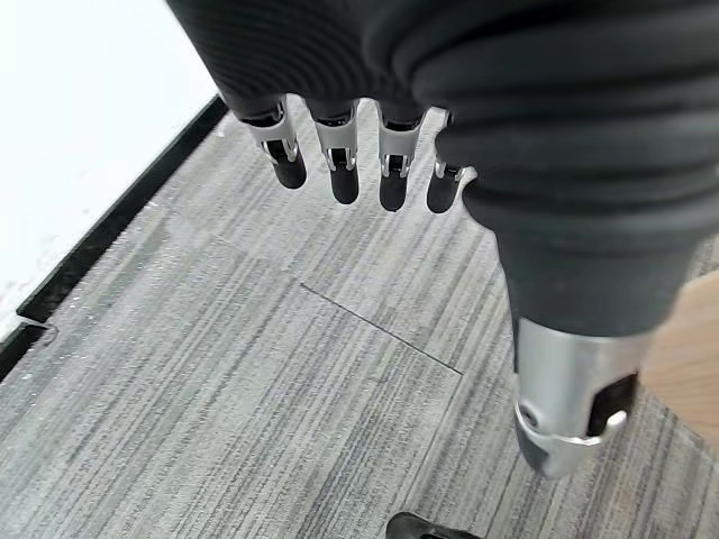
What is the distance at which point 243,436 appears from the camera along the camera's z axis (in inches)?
20.36

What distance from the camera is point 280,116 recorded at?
0.128m

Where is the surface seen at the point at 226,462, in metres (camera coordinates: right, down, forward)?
(-0.202, 0.249, 0.505)

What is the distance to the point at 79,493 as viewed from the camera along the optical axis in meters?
0.491

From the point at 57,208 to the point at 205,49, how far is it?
2.078 ft

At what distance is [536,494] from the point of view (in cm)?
48.6

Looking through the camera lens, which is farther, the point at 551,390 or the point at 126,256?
the point at 126,256

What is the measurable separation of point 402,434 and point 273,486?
0.195 m

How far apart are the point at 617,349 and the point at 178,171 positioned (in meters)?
0.774

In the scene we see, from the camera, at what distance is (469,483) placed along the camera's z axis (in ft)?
1.617

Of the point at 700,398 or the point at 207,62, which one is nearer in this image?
the point at 207,62

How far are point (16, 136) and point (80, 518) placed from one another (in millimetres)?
515

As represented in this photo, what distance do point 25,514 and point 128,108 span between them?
61.5 cm

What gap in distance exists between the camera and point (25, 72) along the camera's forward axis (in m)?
0.425

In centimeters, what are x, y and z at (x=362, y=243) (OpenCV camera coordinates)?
(-1.0, -8.0, 62.4)

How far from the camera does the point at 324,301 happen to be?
1.923ft

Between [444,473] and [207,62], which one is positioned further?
[444,473]

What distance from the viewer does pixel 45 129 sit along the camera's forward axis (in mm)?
473

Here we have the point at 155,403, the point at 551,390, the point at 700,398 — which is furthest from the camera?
the point at 155,403

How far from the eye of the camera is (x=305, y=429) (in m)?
0.519

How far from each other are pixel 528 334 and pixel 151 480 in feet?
1.984

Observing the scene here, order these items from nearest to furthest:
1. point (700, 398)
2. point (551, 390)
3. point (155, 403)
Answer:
point (551, 390) → point (700, 398) → point (155, 403)

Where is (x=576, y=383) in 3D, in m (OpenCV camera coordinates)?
(0.038, 0.017, 0.064)
